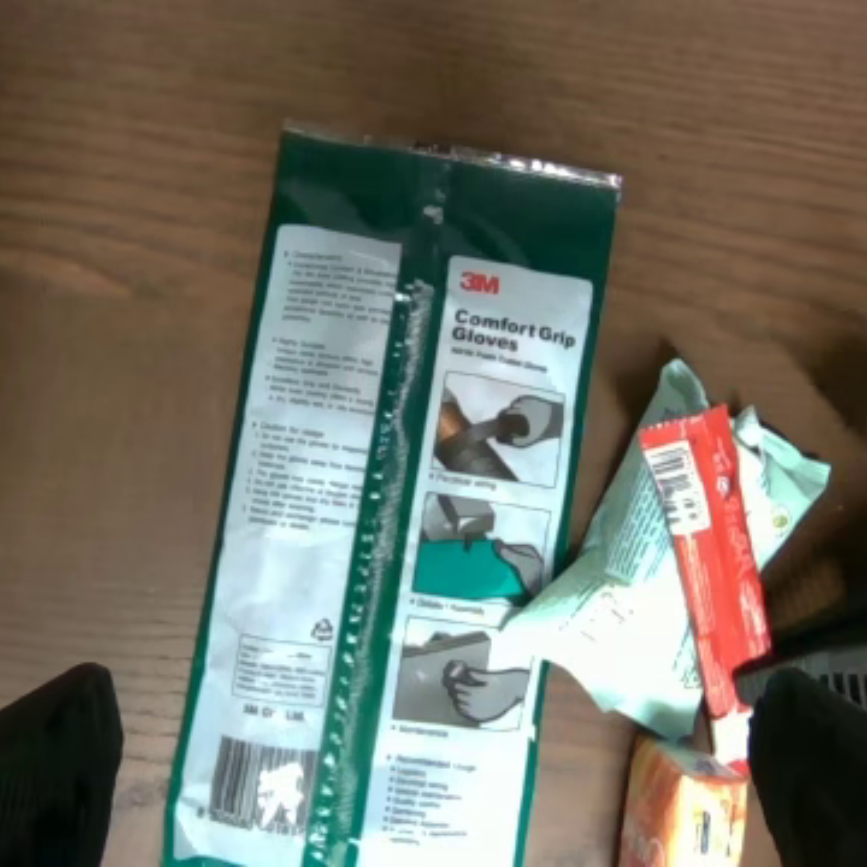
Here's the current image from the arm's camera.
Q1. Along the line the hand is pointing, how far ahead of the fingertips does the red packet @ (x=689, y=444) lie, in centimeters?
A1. 18.3 centimeters

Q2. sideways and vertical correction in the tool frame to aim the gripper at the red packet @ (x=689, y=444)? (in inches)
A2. Right: 3.7 inches / down: 2.2 inches

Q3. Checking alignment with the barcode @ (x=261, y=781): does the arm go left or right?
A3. Left

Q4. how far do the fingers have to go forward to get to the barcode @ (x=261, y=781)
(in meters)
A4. 0.125 meters

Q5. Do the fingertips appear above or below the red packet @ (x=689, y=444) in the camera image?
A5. Below

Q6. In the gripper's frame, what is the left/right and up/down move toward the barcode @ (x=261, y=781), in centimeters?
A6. Left: 6.0 centimeters / down: 16.2 centimeters

